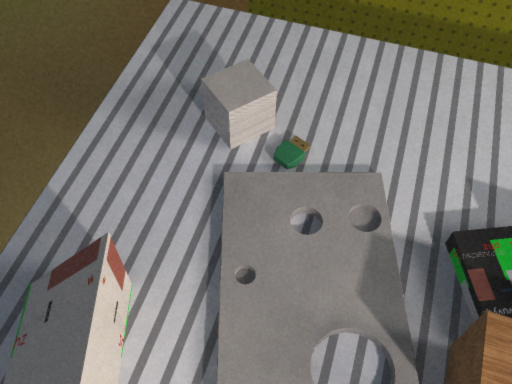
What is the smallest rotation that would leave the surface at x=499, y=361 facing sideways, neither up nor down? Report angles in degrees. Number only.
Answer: 90
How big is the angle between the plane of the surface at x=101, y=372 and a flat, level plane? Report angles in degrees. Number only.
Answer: 90
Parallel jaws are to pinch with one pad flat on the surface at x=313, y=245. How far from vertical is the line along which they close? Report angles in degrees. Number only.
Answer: 0
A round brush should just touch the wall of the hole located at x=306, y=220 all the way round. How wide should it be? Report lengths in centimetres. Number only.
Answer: 2
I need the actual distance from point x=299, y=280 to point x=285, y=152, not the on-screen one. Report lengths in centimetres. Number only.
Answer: 10
